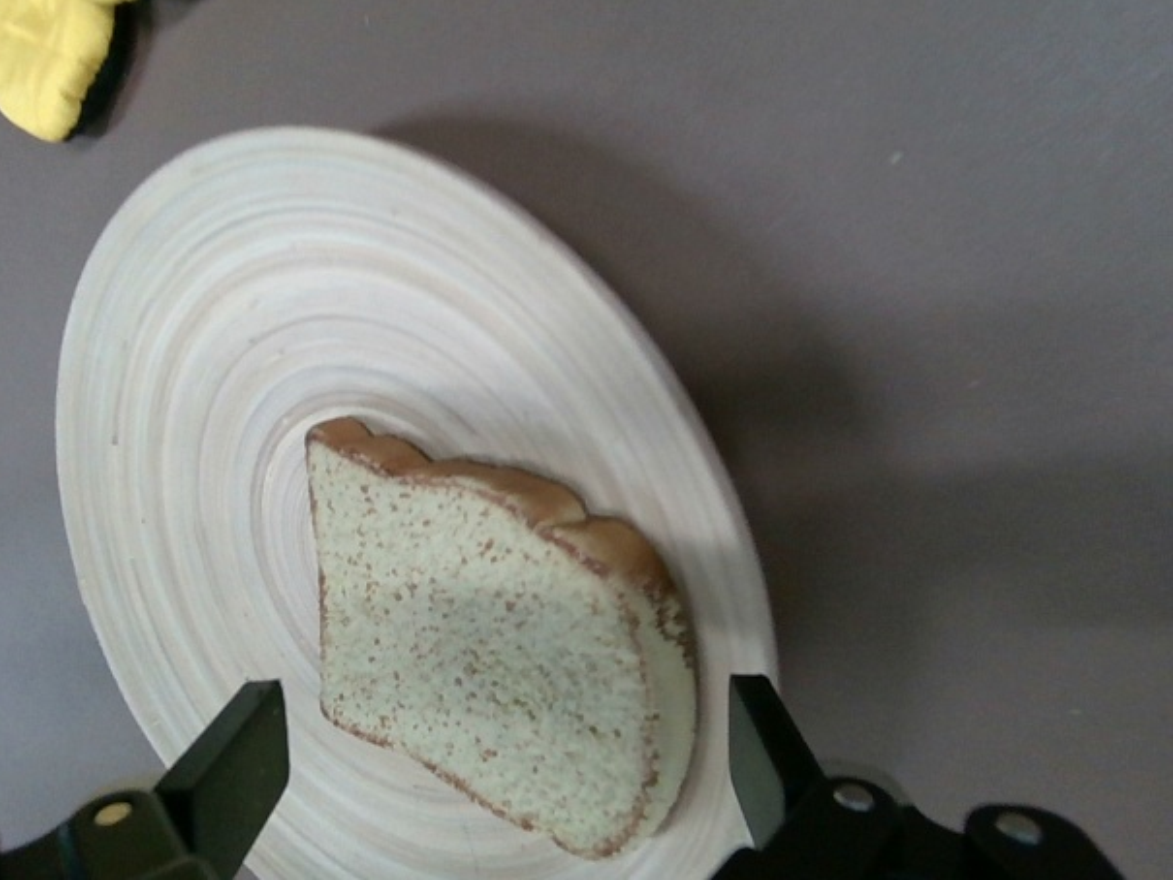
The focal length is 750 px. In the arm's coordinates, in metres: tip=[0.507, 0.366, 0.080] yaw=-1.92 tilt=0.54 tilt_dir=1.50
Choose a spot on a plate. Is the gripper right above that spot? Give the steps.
Plate: at (295, 278)
Spot straight below the gripper: (596, 605)
Offset right in the picture ≈ -0.117 m
Offset up in the picture ≈ 0.082 m
Picture right, in the arm's axes = (cos(yaw), sin(yaw)) = (cos(-1.92), sin(-1.92)) = (-0.342, -0.940)
Picture up, in the arm's axes = (-sin(yaw), cos(yaw)) = (0.940, -0.342)
Move = offset right * picture right + offset up * picture up = -0.117 * (-0.342, -0.940) + 0.082 * (0.940, -0.342) = (0.117, 0.082) m
New position = tip + move = (0.507, 0.366) + (0.117, 0.082) = (0.624, 0.448) m
Length of the move = sqrt(0.117^2 + 0.082^2) = 0.143 m
Lined up (within 0.02 m)? 0.143 >= 0.02, so no
